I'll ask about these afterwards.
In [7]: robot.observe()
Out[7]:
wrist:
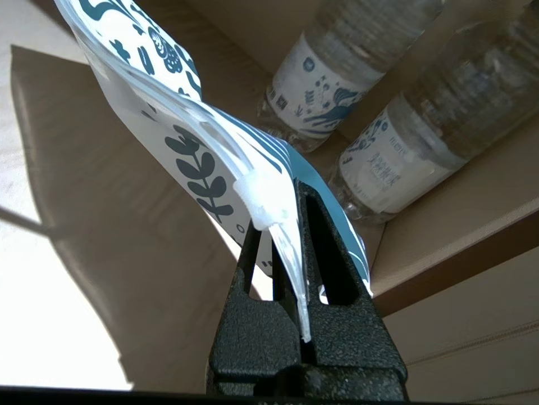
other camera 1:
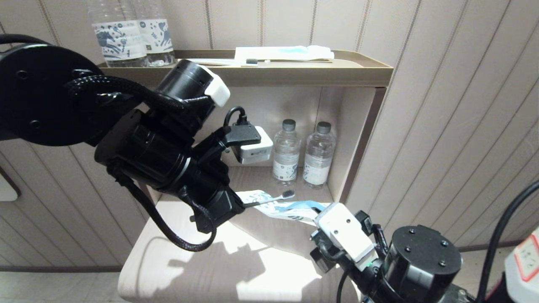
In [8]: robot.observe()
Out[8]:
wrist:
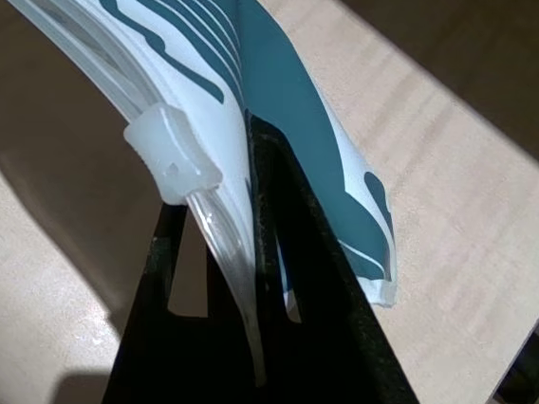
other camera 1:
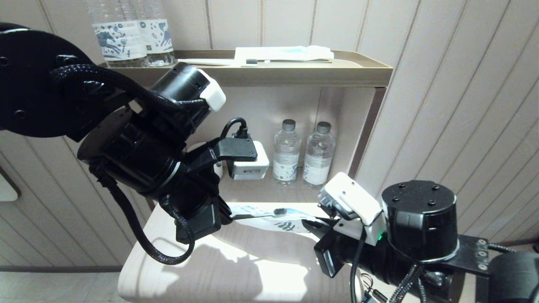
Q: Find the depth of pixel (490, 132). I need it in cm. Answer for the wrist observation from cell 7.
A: 23.5
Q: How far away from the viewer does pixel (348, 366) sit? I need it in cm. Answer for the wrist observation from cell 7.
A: 7.1
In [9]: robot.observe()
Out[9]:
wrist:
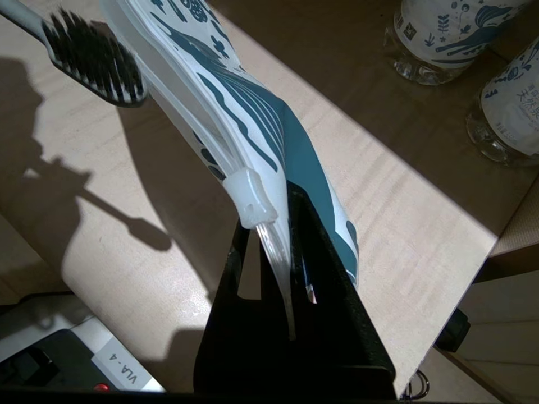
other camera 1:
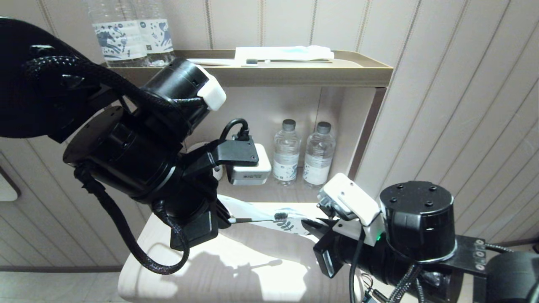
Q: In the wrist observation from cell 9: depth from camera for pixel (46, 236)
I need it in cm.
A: 19.7
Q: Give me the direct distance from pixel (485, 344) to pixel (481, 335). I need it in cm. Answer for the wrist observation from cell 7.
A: 2.3
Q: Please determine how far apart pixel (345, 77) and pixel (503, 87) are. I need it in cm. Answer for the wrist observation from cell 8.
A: 7.1
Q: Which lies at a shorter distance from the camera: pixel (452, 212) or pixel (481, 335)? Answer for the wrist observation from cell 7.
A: pixel (452, 212)
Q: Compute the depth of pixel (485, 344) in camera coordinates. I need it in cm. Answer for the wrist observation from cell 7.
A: 56.4
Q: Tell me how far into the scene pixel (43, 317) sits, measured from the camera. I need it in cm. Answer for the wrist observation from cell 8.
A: 20.0
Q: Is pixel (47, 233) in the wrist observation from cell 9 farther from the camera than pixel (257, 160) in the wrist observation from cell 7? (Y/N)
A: Y
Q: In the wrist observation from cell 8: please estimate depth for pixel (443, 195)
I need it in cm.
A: 25.3
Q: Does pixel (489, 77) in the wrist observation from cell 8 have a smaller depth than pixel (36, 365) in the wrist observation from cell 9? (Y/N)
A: Y
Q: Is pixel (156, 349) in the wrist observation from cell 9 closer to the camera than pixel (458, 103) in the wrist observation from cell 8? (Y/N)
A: Y
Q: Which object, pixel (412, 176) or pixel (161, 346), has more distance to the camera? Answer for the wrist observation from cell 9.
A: pixel (412, 176)
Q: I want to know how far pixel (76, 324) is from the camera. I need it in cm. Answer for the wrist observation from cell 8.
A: 20.3
